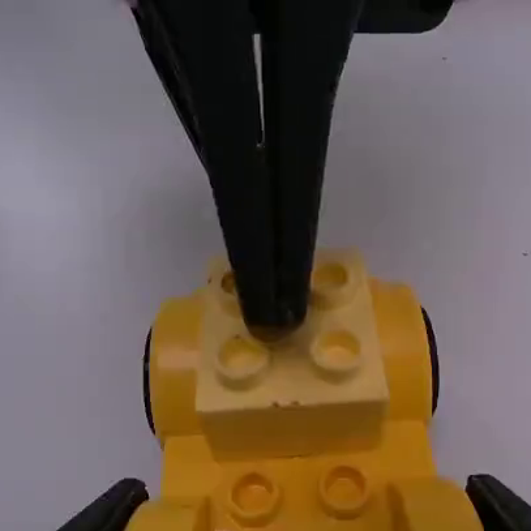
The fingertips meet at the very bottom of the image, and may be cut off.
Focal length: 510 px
**Question:** gripper-frame offset to the pale-yellow square brick seen at <291, 394>?
**Answer:** left: 0.4 centimeters, up: 2.3 centimeters, forward: 0.3 centimeters

